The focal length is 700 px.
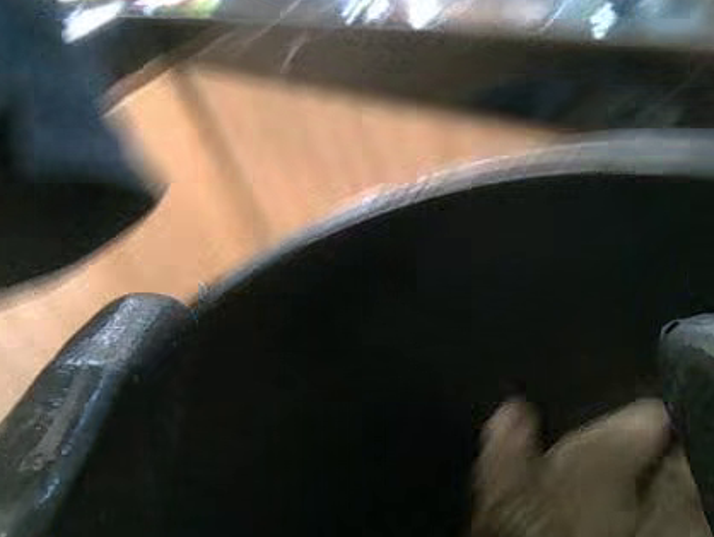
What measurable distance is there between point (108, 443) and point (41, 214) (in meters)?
0.130

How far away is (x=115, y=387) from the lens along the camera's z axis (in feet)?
0.234

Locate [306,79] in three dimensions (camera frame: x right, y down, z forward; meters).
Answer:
(-0.067, -0.253, 0.931)

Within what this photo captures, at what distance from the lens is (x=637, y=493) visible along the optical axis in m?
0.301

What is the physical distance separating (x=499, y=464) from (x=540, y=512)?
0.028 meters

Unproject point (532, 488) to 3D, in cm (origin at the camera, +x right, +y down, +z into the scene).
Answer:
(8.1, 10.2, 31.9)

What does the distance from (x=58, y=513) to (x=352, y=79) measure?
0.835 meters

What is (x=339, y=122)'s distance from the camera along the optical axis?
939 mm

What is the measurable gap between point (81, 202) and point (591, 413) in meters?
0.239

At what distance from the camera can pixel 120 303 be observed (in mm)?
90

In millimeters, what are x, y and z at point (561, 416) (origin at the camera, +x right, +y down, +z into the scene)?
(95, 69, 320)

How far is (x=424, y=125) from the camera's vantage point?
0.816 metres

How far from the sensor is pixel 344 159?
1.008 meters

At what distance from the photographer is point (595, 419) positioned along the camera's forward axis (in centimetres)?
32.1

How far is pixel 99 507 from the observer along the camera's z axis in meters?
0.066

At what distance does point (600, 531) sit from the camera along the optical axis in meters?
0.295
